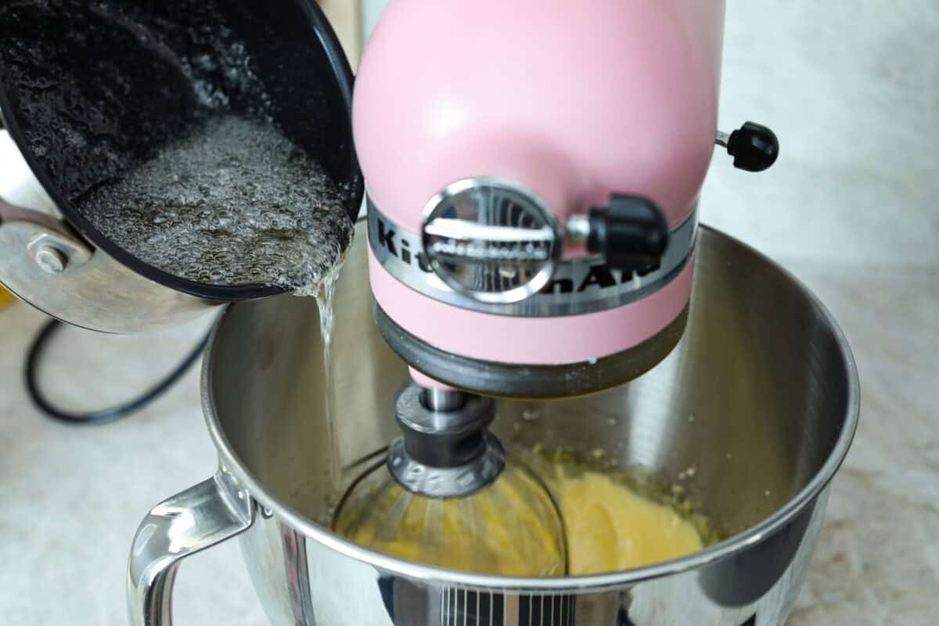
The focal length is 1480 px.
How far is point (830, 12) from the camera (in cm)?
55.6
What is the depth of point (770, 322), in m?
0.47
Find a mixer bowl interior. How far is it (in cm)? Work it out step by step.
Location: (659, 420)
Edge pixels: (203, 392), (856, 392)
Size in pixels = 856 - 203 = 653 px
Real size: about 21.5 cm
Depth = focal length * real size / size in pixels = 1480 * 21.5 / 653 = 48.7 cm
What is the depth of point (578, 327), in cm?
36.9
